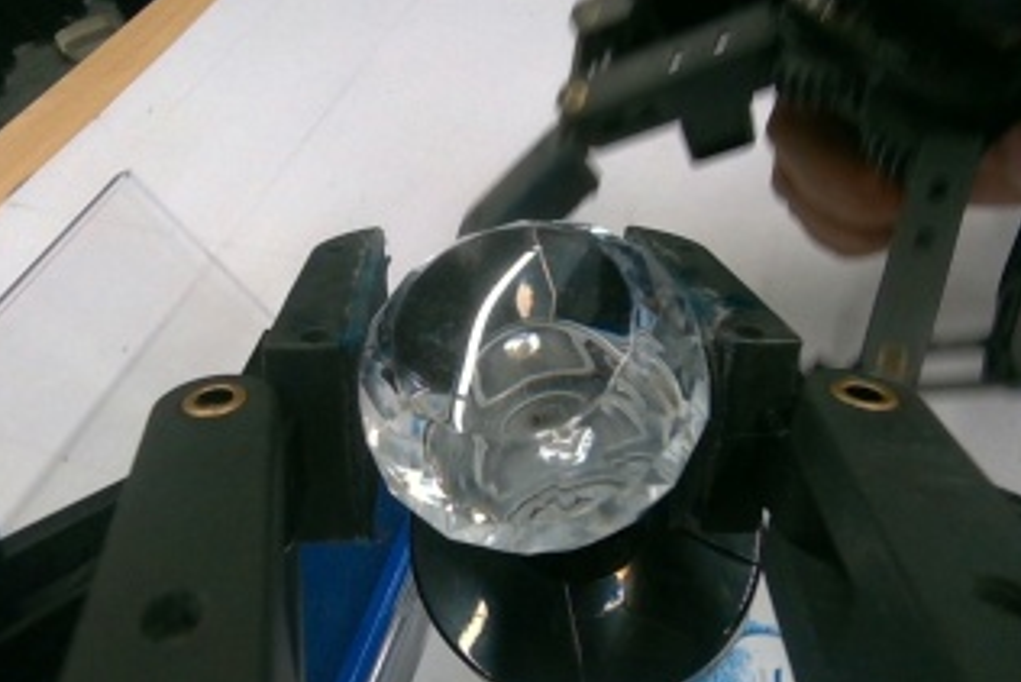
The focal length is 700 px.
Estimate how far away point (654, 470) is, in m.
0.079
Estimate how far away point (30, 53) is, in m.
1.952
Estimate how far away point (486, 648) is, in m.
0.092
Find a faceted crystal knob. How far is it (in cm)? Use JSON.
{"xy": [531, 370], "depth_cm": 8.4}
